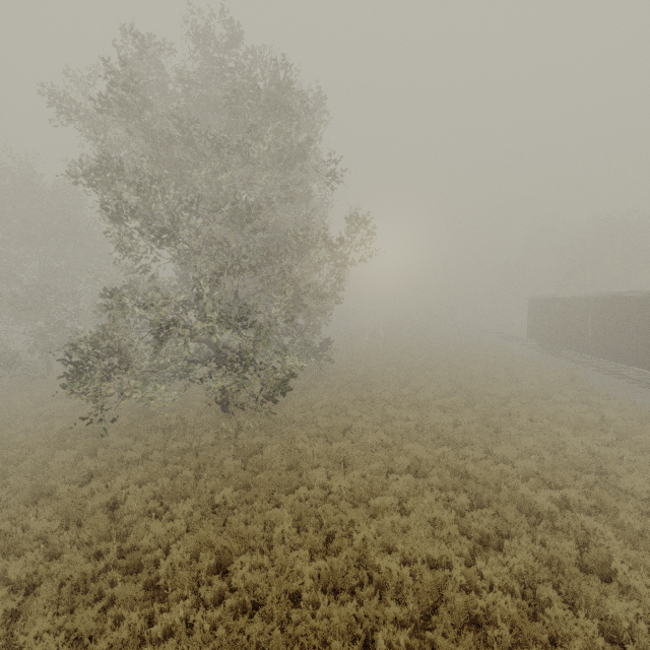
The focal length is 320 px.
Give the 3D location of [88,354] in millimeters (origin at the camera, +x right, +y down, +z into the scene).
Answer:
(-8180, 1038, 11258)

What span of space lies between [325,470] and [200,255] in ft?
29.3

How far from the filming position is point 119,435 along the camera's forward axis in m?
13.7

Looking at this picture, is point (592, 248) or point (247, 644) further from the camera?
point (592, 248)

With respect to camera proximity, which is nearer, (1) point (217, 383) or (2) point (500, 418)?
(1) point (217, 383)

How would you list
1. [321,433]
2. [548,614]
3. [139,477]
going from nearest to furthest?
[548,614]
[139,477]
[321,433]

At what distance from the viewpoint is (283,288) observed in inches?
483

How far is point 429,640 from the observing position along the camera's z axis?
5.31 meters

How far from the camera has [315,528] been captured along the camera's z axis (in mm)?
7246

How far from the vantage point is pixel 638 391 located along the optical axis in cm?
1666

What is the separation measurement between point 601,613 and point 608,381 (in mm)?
18061

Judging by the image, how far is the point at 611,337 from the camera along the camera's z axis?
1831cm

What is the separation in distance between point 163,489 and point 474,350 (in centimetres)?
2879

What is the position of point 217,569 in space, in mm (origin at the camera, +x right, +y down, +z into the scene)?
(-2296, 5235, 6965)

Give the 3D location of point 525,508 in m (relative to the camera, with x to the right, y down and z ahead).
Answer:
(4.99, 4.56, 8.09)

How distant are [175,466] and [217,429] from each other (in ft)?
12.2

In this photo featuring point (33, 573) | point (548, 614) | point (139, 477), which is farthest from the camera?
point (139, 477)

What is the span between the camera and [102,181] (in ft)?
30.7

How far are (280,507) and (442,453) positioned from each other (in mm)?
5811

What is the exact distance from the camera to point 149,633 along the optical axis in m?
5.66

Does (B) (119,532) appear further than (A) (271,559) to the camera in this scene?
Yes
